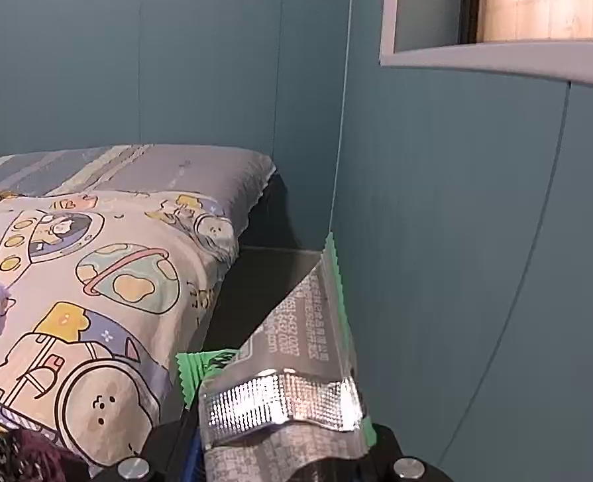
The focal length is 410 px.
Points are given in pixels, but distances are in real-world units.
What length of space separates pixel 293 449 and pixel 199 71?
1710 mm

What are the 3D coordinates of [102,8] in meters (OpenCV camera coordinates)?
(-0.820, -1.047, 1.429)

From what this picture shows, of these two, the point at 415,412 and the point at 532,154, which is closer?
the point at 532,154

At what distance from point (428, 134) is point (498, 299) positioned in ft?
0.865

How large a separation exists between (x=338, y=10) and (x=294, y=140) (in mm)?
586

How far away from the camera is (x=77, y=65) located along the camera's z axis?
1.536m

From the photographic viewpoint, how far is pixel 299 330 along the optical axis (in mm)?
99

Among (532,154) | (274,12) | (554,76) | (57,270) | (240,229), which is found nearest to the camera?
(554,76)

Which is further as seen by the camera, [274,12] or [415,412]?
[274,12]

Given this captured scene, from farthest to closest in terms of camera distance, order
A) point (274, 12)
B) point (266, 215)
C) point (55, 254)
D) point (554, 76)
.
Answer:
1. point (266, 215)
2. point (274, 12)
3. point (55, 254)
4. point (554, 76)

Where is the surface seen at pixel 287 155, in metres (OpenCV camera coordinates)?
(-0.034, -0.362, 1.698)

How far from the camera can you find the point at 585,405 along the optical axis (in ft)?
0.471

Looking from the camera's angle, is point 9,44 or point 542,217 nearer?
point 542,217

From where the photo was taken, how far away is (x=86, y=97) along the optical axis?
1.602 meters

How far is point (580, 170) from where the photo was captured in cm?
17.2

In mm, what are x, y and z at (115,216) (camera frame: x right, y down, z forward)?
(-364, -56, 768)

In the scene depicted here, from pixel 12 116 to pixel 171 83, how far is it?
34.89 inches

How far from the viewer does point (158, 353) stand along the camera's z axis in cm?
51.9

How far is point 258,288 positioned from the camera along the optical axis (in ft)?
5.191

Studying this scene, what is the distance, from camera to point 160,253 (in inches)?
26.73

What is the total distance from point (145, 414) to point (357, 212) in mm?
742

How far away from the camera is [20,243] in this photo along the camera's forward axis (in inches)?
26.25

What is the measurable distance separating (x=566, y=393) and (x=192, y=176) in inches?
46.88
